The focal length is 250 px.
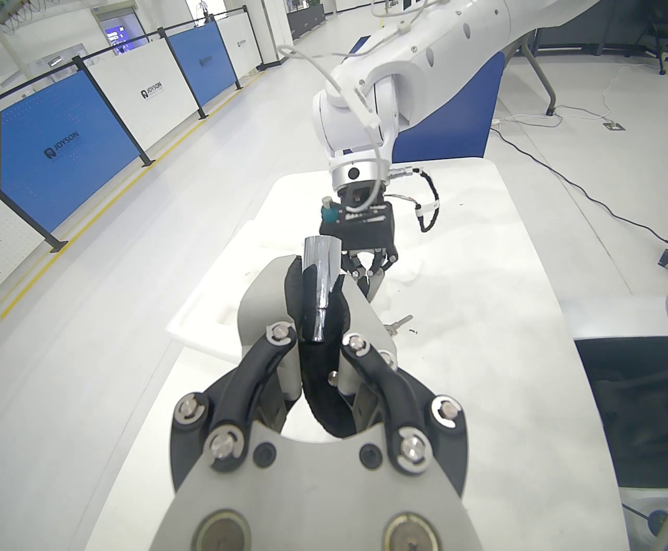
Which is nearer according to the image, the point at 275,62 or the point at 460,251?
the point at 460,251

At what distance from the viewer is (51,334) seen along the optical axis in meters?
1.461

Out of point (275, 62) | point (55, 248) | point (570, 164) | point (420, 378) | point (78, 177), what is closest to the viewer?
point (420, 378)

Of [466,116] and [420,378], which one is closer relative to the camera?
[420,378]

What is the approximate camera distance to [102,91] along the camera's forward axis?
2424mm

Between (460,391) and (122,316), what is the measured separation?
173.6 cm

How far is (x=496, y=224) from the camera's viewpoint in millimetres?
470

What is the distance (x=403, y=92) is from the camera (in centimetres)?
27.0

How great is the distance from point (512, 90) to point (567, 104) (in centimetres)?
54.1

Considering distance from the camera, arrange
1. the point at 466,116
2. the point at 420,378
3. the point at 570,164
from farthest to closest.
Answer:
the point at 570,164, the point at 466,116, the point at 420,378

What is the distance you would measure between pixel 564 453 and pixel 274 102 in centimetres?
434.1

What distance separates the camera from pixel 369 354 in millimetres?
87

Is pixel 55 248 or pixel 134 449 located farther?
pixel 55 248

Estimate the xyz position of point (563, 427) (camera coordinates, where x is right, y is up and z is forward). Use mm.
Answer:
(275, -166, 257)

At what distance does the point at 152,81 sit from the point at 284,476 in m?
4.439

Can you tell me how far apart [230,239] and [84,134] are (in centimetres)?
224.0

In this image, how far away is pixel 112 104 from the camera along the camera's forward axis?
2555 mm

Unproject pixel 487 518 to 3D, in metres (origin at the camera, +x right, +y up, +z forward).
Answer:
(0.167, -0.237, 0.226)

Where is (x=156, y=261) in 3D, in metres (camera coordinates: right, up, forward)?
(-1.125, 0.132, 1.691)

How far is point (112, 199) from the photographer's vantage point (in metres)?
2.580

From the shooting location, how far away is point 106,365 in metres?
1.223

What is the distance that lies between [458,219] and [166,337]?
1363 millimetres

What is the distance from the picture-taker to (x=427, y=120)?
647 mm
